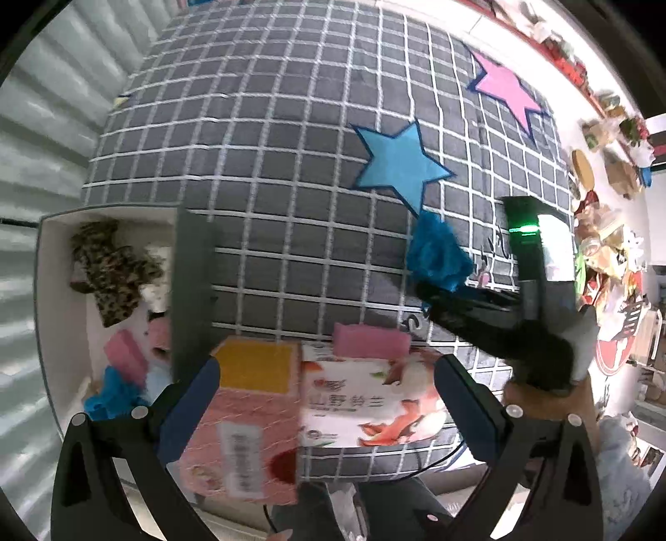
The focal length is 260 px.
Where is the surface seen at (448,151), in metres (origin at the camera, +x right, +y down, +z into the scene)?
(0.154, -0.169, 0.268)

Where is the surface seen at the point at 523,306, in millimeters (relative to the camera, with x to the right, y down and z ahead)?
(122, 14, 124)

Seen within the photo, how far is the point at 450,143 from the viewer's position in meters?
0.27

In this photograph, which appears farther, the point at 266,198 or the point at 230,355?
the point at 266,198

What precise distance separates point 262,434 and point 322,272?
17.5cm

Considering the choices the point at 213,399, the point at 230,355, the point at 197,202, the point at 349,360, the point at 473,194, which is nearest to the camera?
the point at 213,399

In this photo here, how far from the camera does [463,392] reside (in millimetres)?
84

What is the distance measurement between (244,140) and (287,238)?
0.412 feet

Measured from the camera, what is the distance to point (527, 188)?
0.929 feet

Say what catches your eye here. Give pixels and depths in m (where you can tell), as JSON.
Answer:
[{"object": "pink-and-yellow packet", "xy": [246, 420], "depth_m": 0.110}, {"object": "white storage box", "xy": [54, 316]}, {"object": "leopard-print cloth", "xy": [113, 271], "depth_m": 0.173}, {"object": "grey box wall", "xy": [194, 287], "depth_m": 0.194}, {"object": "fox-printed tissue pack", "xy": [366, 404], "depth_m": 0.203}, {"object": "pink sponge", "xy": [371, 341], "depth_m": 0.220}]

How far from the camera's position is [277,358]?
7.90 inches

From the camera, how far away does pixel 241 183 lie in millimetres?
246

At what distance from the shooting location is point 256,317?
256mm

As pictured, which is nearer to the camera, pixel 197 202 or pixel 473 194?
pixel 197 202

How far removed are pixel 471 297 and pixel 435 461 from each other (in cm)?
24.8

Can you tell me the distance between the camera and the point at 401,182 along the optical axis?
265mm

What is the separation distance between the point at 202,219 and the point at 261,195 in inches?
2.89

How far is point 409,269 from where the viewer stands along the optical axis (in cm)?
25.8
